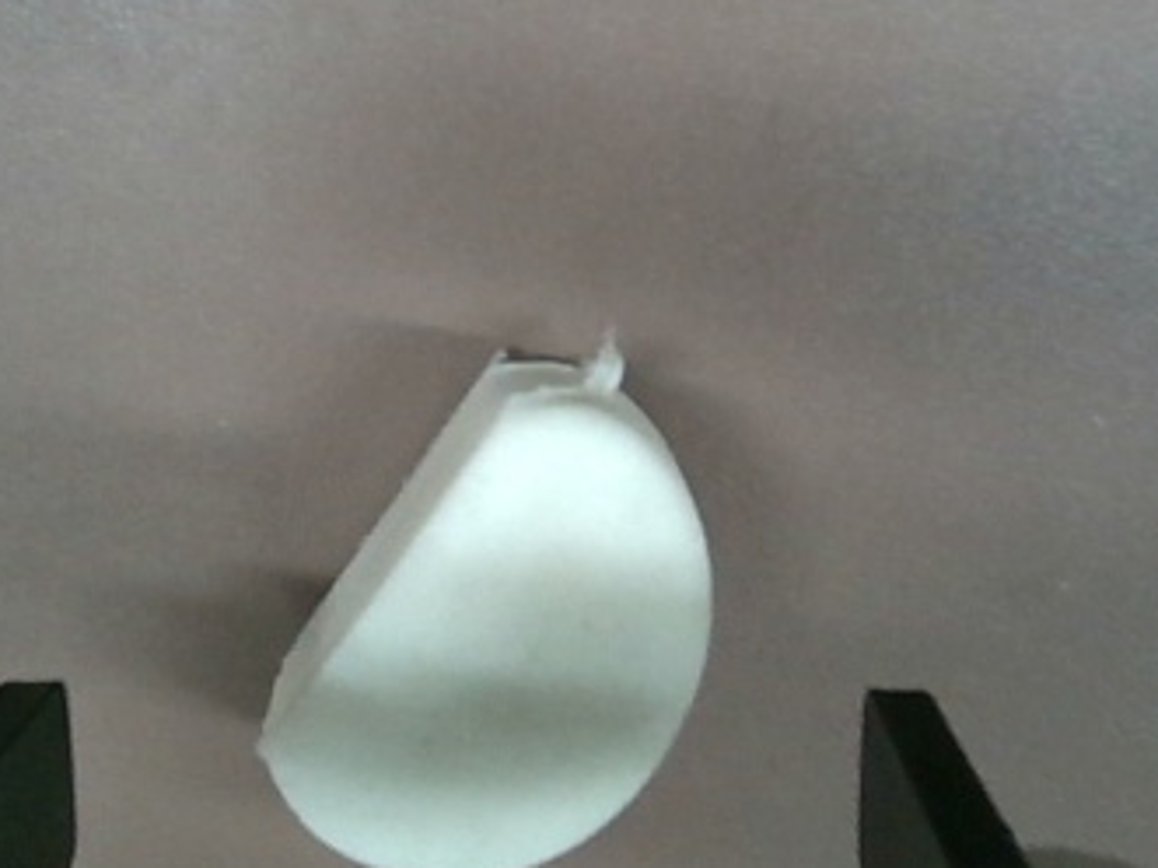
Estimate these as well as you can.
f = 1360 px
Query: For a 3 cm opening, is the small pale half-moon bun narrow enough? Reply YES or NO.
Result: NO
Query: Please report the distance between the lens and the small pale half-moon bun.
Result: 15.7 cm
